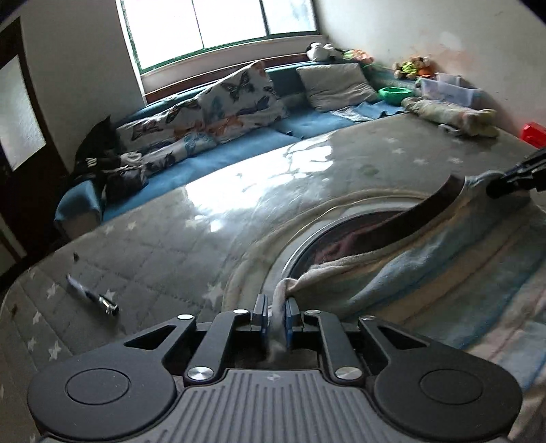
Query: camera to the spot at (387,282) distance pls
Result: The camera sees the spot at (387,282) at a depth of 6.5 inches.
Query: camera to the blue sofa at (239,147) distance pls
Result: The camera sees the blue sofa at (239,147) at a depth of 56.0 inches.
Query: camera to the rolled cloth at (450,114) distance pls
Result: The camera sees the rolled cloth at (450,114) at a depth of 16.3 inches.
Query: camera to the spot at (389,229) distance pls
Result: The camera sees the spot at (389,229) at a depth of 7.7 inches.
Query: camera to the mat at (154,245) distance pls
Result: The camera sees the mat at (154,245) at a depth of 11.9 inches.
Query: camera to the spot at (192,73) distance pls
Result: The camera sees the spot at (192,73) at a depth of 80.4 inches.
